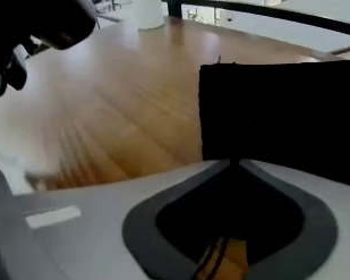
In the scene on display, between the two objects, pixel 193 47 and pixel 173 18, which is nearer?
pixel 193 47

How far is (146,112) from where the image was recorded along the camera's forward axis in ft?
0.853

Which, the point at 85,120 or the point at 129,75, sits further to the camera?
the point at 129,75

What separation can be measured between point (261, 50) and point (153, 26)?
38.9cm

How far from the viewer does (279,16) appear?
35.0 centimetres

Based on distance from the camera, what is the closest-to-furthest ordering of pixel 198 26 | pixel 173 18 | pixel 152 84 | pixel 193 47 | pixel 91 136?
pixel 91 136 < pixel 152 84 < pixel 193 47 < pixel 198 26 < pixel 173 18

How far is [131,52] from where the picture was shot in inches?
16.20

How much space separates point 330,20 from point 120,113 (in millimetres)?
546

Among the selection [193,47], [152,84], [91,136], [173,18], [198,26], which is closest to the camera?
[91,136]

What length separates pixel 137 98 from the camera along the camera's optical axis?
0.942ft

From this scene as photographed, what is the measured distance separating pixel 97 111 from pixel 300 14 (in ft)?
1.809

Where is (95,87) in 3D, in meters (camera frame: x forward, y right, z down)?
(0.330, -0.156, -0.089)

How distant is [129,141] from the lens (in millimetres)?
233

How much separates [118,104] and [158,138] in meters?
0.106

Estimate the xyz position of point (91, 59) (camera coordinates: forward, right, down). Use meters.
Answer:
(0.425, -0.231, -0.189)

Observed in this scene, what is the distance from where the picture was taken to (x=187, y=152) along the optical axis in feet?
0.672

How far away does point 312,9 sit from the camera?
1.018m

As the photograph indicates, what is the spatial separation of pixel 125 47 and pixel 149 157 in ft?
1.217

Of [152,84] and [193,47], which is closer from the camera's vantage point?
[152,84]

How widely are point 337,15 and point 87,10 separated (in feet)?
6.727

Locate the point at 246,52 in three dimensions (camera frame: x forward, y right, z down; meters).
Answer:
(0.325, 0.153, -0.190)

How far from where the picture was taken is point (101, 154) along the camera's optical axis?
0.741ft

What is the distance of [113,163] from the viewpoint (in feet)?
0.706
